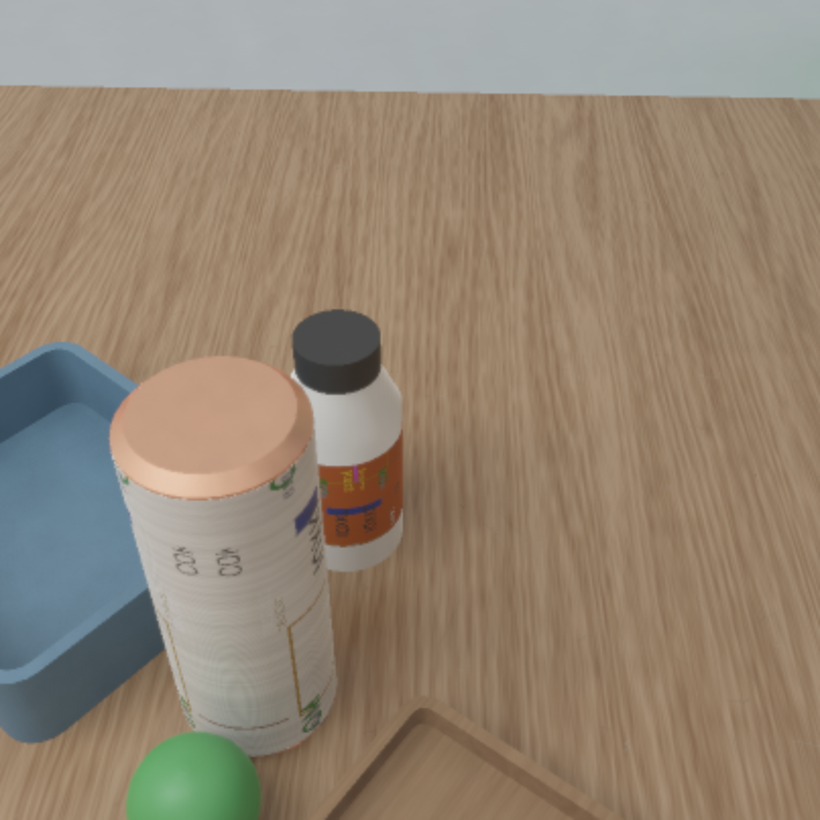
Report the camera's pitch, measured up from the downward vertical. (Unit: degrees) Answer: 47
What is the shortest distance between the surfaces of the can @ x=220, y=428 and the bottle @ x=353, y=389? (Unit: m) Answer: 0.03
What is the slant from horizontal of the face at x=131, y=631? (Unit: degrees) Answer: 90
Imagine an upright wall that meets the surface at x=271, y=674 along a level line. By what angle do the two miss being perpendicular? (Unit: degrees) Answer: 90
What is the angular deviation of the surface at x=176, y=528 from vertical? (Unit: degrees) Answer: 0
